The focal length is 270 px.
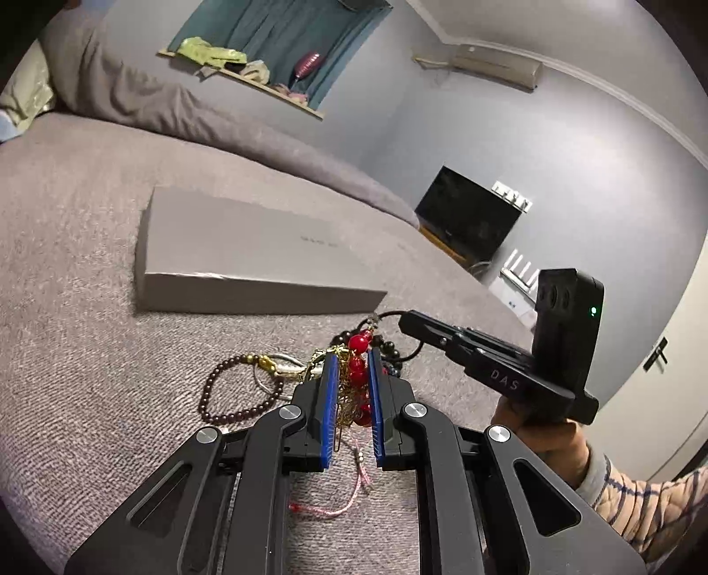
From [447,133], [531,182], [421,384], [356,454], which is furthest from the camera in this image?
[447,133]

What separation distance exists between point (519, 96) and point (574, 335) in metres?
2.471

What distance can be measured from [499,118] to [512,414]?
93.28 inches

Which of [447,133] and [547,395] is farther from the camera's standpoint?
[447,133]

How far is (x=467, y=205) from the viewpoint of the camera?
170.0 centimetres

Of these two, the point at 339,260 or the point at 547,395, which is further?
the point at 339,260

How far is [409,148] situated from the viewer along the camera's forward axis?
7.401 feet

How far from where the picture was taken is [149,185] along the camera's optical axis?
30.6 centimetres

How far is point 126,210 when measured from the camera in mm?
231

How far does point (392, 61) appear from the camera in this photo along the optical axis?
6.397ft

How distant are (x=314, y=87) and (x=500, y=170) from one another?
1.764 m

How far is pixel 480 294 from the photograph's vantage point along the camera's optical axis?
2.652 ft

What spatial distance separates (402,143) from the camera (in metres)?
2.309

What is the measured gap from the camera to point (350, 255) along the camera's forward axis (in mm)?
384

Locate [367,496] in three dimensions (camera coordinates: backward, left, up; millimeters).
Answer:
(-144, -9, -135)

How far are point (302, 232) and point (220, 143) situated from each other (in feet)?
1.862

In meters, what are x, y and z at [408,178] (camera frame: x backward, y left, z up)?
(-2.246, -0.483, 1.018)
